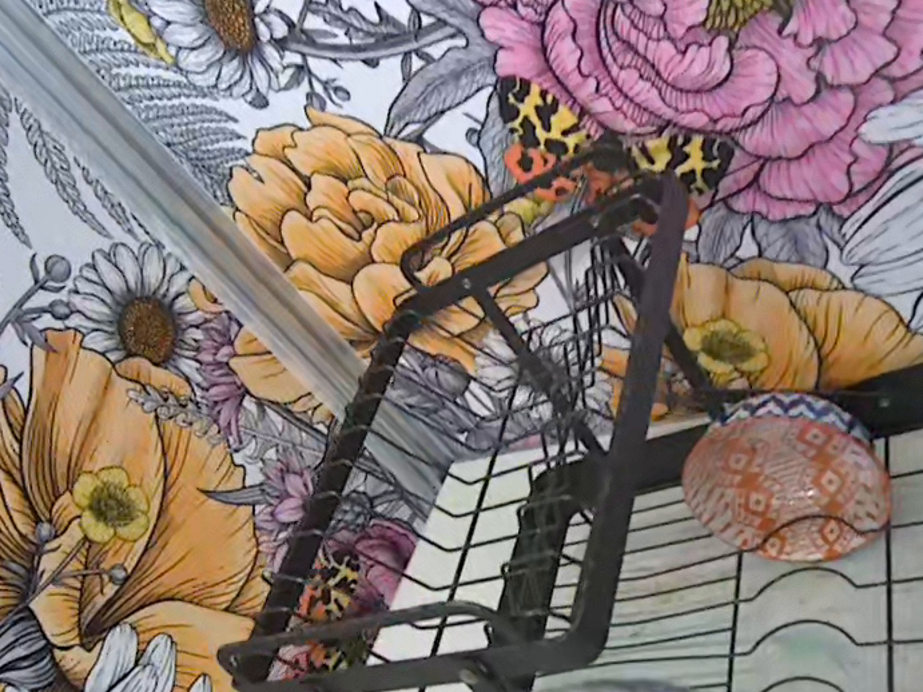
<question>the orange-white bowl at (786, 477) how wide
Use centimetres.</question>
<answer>11.1</answer>
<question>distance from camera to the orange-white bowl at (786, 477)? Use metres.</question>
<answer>0.504</answer>
